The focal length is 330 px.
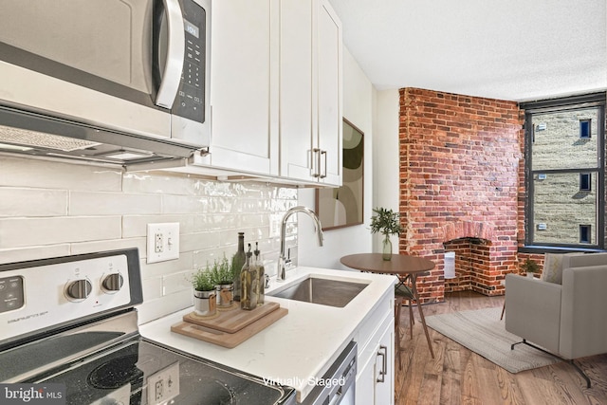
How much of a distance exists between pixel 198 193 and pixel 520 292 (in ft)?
9.16

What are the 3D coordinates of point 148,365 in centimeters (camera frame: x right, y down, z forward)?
(-38, 40, 81)

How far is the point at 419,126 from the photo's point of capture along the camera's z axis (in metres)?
4.19

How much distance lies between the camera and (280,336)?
100cm

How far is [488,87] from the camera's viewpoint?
4.13 metres

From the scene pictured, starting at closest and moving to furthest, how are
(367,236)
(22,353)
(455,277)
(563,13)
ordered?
(22,353) → (563,13) → (367,236) → (455,277)

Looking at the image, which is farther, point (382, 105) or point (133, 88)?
point (382, 105)

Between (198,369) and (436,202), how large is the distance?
13.2ft

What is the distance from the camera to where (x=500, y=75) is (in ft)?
12.2

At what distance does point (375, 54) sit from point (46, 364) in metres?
3.40

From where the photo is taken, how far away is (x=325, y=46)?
170 cm

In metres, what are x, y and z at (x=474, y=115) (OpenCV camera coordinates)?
(2.32, -1.18, 4.47)

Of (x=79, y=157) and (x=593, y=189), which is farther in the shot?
(x=593, y=189)

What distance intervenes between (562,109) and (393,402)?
15.8 feet

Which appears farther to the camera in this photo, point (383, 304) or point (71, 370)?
point (383, 304)

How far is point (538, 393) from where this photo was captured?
2.24 meters

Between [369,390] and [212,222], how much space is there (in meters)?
0.93

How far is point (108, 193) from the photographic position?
940 millimetres

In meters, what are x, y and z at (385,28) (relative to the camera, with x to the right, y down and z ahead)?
(0.69, -1.47, 2.79)

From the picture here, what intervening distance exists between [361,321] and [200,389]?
24.6 inches

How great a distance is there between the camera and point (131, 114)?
604 mm

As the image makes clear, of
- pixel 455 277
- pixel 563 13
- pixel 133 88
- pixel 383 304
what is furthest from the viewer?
pixel 455 277

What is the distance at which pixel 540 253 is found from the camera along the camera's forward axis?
460cm
